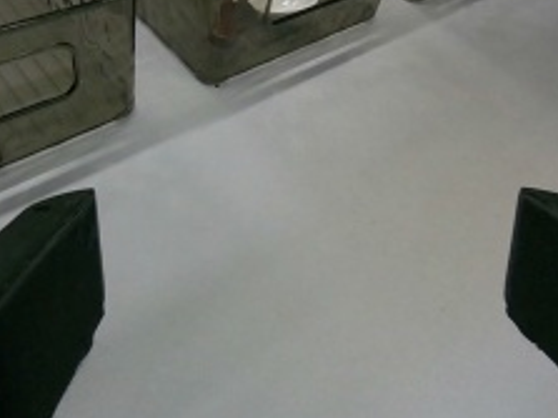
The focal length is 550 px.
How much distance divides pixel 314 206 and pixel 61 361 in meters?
0.200

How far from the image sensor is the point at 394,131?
31.7 centimetres

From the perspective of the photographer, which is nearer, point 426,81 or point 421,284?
point 421,284

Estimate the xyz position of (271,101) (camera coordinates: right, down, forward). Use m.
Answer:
(-0.005, -0.062, 0.311)

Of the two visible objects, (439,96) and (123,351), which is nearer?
(123,351)

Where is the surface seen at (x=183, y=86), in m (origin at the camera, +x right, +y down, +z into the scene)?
(-0.054, -0.070, 0.303)

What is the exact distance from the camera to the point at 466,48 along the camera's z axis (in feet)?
1.248

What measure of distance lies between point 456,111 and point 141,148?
0.639 ft

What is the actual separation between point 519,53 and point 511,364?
24.0 cm

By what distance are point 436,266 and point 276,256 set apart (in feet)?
0.261

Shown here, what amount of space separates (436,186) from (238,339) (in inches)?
5.56

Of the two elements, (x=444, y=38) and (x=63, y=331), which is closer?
(x=63, y=331)

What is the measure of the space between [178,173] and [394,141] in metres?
0.126

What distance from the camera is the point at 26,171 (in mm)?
251

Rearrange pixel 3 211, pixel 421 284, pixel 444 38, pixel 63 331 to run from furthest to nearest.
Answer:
pixel 444 38, pixel 421 284, pixel 3 211, pixel 63 331

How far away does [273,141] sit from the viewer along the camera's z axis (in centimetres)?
29.4

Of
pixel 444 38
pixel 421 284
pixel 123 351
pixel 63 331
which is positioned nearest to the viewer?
pixel 63 331

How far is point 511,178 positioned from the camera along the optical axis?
314 millimetres

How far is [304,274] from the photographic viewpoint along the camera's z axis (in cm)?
25.1

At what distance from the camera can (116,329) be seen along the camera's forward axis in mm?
219

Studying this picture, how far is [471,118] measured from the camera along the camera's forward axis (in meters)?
0.338

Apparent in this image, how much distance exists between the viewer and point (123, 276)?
0.762 ft

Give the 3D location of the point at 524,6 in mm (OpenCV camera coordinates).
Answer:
(196, -162, 430)
